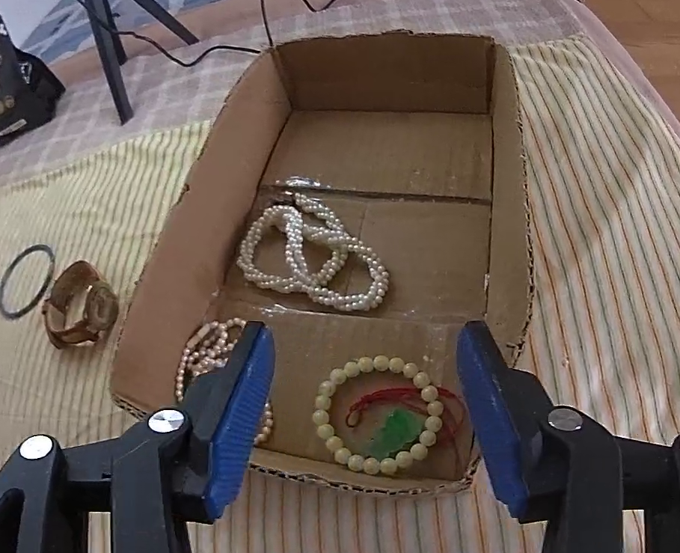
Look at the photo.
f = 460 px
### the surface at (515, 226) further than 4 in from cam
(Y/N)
Y

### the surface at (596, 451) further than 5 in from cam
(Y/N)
N

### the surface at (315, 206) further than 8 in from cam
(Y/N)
Y

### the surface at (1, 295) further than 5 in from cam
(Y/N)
Y

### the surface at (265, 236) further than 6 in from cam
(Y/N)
Y

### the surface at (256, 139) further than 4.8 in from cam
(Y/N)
Y

